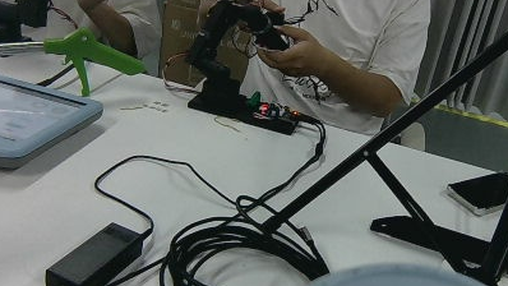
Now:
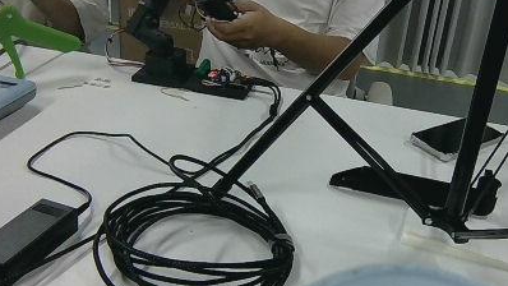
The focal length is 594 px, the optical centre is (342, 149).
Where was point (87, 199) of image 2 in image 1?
[149, 225]
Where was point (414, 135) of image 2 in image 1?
[450, 187]
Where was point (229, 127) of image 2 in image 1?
[277, 162]
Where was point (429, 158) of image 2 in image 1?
[463, 211]
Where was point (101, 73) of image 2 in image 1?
[159, 96]
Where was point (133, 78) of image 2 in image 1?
[189, 104]
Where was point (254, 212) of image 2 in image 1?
[302, 253]
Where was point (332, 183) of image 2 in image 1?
[373, 228]
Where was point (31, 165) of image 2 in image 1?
[97, 185]
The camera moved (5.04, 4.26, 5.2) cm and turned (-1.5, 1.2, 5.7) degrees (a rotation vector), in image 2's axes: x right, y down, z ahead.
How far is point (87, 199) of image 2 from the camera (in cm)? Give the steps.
Match in image 1: (149, 225)
Lens distortion: small
Corrected for the turn = (149, 225) rotated by (1.5, -1.2, -5.7) degrees = (144, 229)
Parallax in x = 144 - 87 = 57 px
Pixels from centre = 144 - 342 = -198 px
Depth = (focal length × move right - pixels from centre × move ahead) / parallax = (594 × 5.04 - (-198) × 5.2) / 57 = (2993.76 - (-1029.6)) / 57 = 4023.36 / 57 = 70.6 cm
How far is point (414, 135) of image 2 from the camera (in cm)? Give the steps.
Match in image 1: (450, 187)
Lens distortion: small
Corrected for the turn = (450, 187) rotated by (1.5, -1.2, -5.7) degrees = (440, 161)
Parallax in x = 440 - 414 = 26 px
Pixels from centre = 440 - 342 = 98 px
Depth = (focal length × move right - pixels from centre × move ahead) / parallax = (594 × 5.04 - 98 × 5.2) / 26 = (2993.76 - 509.6) / 26 = 2484.16 / 26 = 95.5 cm
